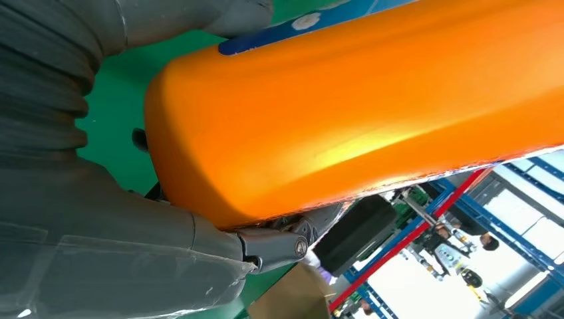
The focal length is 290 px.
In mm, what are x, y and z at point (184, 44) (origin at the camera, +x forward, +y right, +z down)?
(203, -69, -84)

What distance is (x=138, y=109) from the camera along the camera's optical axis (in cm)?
21.5

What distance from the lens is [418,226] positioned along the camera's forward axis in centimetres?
222.8

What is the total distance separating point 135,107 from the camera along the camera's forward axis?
213 millimetres

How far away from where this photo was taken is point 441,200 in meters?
2.24

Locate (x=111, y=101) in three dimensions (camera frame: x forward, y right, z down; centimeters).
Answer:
(19.8, -11.9, -4.3)

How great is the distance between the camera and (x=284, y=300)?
78.2 cm

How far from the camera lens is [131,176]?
25.4cm

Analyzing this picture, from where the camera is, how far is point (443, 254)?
3.51 meters

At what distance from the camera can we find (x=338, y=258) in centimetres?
77.1

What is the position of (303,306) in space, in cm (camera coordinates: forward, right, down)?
(76.1, 5.8, 38.5)

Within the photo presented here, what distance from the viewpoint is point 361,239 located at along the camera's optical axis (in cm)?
77.6
